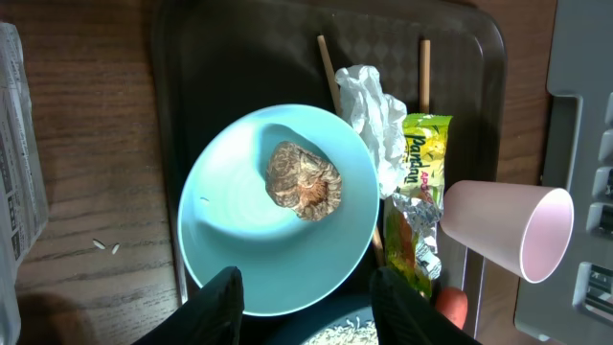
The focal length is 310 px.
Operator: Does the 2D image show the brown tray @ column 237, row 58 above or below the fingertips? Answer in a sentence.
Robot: The brown tray @ column 237, row 58 appears above the fingertips in the 2D image.
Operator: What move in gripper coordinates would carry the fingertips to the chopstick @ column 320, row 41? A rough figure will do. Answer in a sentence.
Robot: It's 1 cm to the right, 6 cm up and 16 cm forward.
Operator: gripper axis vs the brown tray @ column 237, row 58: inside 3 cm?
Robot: No
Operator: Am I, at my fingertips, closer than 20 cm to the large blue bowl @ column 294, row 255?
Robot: Yes
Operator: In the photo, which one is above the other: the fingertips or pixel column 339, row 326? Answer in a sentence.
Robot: The fingertips appear above pixel column 339, row 326 in the photo.
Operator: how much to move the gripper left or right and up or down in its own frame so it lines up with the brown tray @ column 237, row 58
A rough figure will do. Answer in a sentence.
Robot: The gripper should go 4 cm to the left and 5 cm up.
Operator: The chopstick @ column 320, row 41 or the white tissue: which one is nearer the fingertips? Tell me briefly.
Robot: The white tissue, it's closer.
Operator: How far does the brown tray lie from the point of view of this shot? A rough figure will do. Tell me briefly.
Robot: Roughly 19 cm.
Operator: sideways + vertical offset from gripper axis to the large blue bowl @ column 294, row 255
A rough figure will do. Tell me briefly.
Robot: You'd move 1 cm to the left and 8 cm down.
